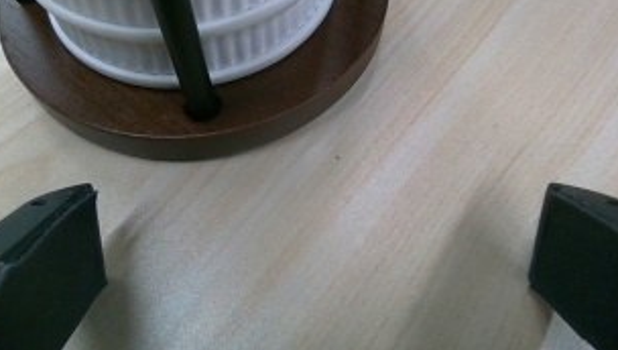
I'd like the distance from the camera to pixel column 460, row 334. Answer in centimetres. 9.4 centimeters
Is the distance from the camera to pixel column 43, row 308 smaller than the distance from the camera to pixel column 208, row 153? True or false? true
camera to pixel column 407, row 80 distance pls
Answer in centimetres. 12.3 centimeters
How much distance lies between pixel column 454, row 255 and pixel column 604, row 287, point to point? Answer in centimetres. 3.2 centimeters
